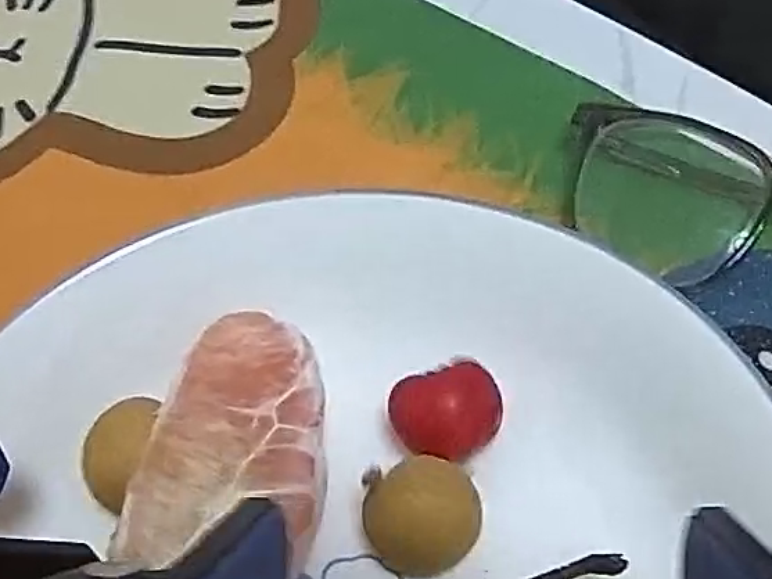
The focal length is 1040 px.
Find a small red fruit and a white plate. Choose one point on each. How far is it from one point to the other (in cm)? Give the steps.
Small red fruit: pixel (445, 413), depth: about 22.6 cm
White plate: pixel (638, 420), depth: about 22.6 cm
Difference in the image plane: about 4.3 cm
Depth difference = 22.6 - 22.6 = 0.0 cm
Distance = sqrt(difference in the image plane^2 + depth difference^2) = sqrt(4.3^2 + 0.0^2) = 4.3 cm
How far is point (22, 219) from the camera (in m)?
0.31
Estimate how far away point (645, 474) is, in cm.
22.2
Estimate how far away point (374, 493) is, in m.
0.22
